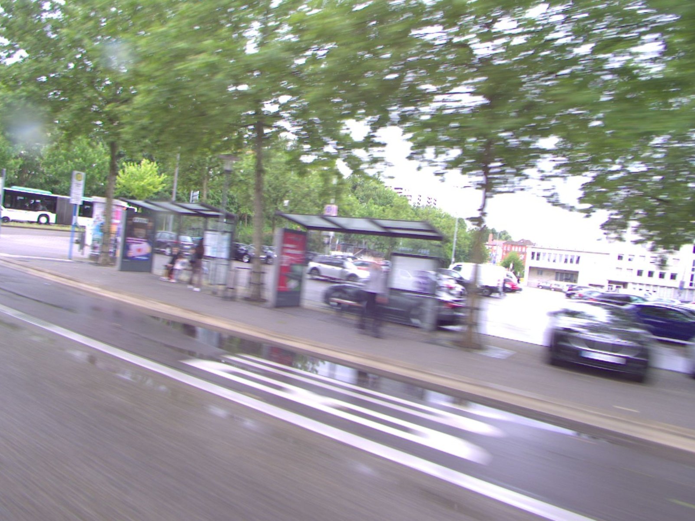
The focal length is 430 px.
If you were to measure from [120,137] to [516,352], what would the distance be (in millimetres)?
15280

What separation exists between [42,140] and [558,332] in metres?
20.5

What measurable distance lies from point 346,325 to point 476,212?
4.51 metres

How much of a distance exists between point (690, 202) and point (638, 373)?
9.01m

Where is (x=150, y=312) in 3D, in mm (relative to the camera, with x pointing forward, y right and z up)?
(10194, -4774, -1218)

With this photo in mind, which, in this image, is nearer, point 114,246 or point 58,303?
point 58,303

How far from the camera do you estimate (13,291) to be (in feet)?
31.5

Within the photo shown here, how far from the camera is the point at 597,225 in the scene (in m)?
18.0

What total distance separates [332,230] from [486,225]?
16.0 ft

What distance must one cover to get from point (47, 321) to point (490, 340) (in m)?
11.0

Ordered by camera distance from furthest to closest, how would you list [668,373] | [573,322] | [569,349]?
[668,373] > [573,322] > [569,349]

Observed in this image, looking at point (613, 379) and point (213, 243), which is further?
point (213, 243)

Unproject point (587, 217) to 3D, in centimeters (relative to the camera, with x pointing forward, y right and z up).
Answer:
(1813, 996, 171)

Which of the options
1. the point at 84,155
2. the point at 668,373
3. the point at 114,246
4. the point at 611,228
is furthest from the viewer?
the point at 84,155

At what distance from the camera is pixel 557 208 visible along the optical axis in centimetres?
1149

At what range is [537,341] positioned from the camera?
47.2 feet

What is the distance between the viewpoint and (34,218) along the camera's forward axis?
127 ft

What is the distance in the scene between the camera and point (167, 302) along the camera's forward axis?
1052cm

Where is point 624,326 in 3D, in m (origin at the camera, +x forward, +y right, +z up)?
(9.32, 5.93, -1.36)

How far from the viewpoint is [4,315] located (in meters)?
7.13

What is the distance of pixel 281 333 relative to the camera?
8722mm

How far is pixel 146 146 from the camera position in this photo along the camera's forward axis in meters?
18.7

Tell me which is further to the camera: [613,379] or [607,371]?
[607,371]
